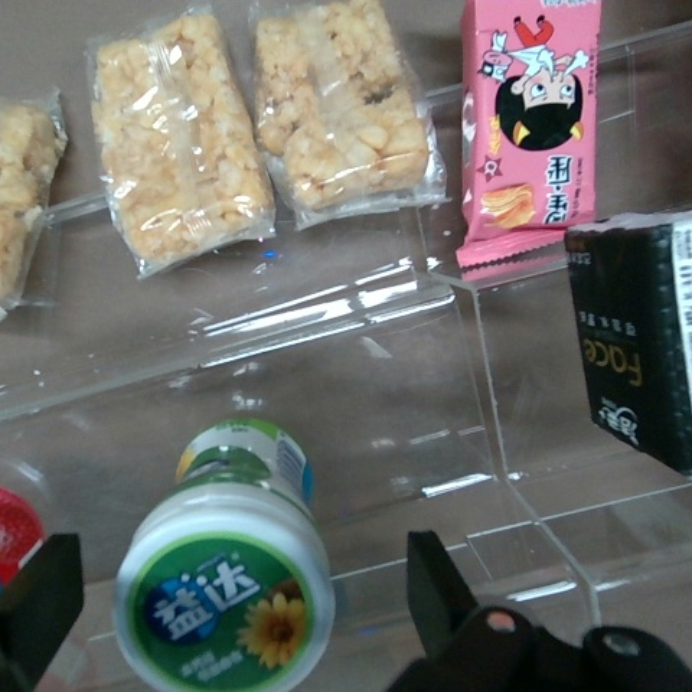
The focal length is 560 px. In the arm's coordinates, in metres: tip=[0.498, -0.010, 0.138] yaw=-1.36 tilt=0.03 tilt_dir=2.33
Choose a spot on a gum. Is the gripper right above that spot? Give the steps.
Gum: at (229, 577)
Going straight down, the gripper lands at: (249, 537)
Offset right in the image ≈ -0.003 m
Offset up in the image ≈ 0.002 m
Image right, in the arm's axes = (cos(yaw), sin(yaw)) = (cos(-1.36), sin(-1.36)) = (0.209, -0.978)
Image up, in the arm's axes = (-sin(yaw), cos(yaw)) = (0.978, 0.209)
Move = offset right · image right + offset up · image up = -0.003 · (0.209, -0.978) + 0.002 · (0.978, 0.209) = (0.001, 0.003) m
Target = tip + move = (0.498, -0.010) + (0.001, 0.003) = (0.499, -0.007) m
Length of the move = √(0.001² + 0.003²) = 0.003 m
Lined up (within 0.02 m)? 0.003 < 0.02, so yes
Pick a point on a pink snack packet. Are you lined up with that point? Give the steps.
Pink snack packet: at (524, 123)
Going straight down, the gripper lands at: (249, 537)
Offset right in the image ≈ 0.103 m
Offset up in the image ≈ 0.129 m
Image right, in the arm's axes = (cos(yaw), sin(yaw)) = (cos(-1.36), sin(-1.36)) = (0.209, -0.978)
Image up, in the arm's axes = (-sin(yaw), cos(yaw)) = (0.978, 0.209)
Move = offset right · image right + offset up · image up = 0.103 · (0.209, -0.978) + 0.129 · (0.978, 0.209) = (0.148, -0.074) m
Target = tip + move = (0.498, -0.010) + (0.148, -0.074) = (0.646, -0.084) m
Length of the move = √(0.148² + (-0.074)²) = 0.165 m
Lined up (within 0.02 m)? 0.165 ≥ 0.02, so no
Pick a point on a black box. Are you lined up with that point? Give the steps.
Black box: at (653, 339)
Going straight down, the gripper lands at: (249, 537)
Offset right in the image ≈ 0.115 m
Offset up in the image ≈ 0.053 m
Image right, in the arm's axes = (cos(yaw), sin(yaw)) = (cos(-1.36), sin(-1.36)) = (0.209, -0.978)
Image up, in the arm's axes = (-sin(yaw), cos(yaw)) = (0.978, 0.209)
Move = offset right · image right + offset up · image up = 0.115 · (0.209, -0.978) + 0.053 · (0.978, 0.209) = (0.076, -0.101) m
Target = tip + move = (0.498, -0.010) + (0.076, -0.101) = (0.574, -0.111) m
Length of the move = √(0.076² + (-0.101)²) = 0.126 m
Lined up (within 0.02 m)? 0.126 ≥ 0.02, so no
